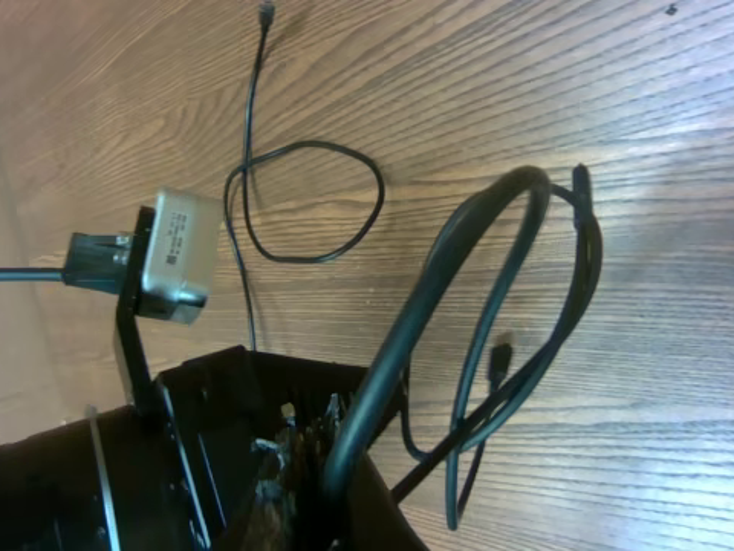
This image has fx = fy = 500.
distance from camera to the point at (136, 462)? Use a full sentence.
From where the picture was taken, the point at (136, 462) is about 143 millimetres away.

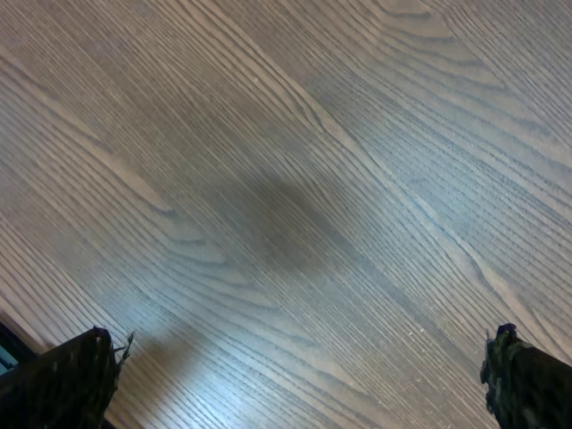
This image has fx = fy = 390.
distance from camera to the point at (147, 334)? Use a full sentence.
From where the picture was taken, the point at (147, 334) is about 381 millimetres away.

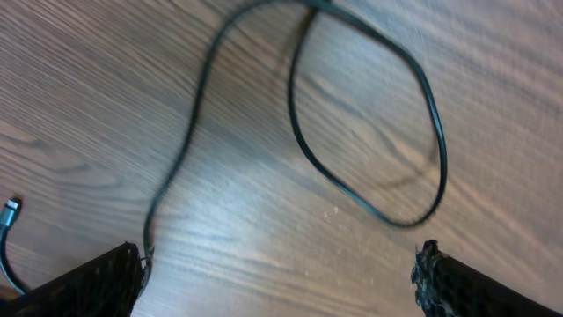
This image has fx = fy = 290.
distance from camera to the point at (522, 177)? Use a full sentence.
From where the picture was taken, the point at (522, 177) is about 248 millimetres away.

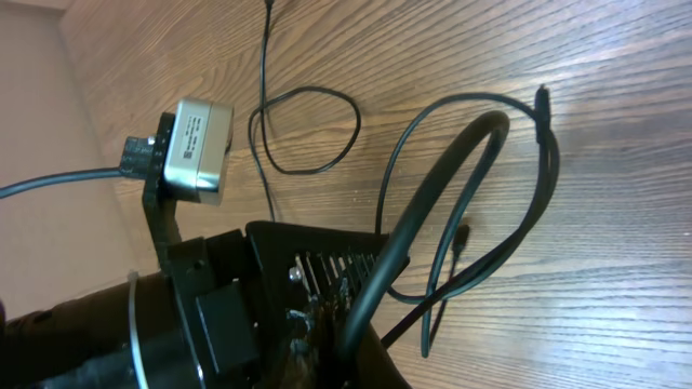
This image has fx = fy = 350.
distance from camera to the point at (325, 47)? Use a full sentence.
From where the picture was taken, the point at (325, 47) is about 388 millimetres away.

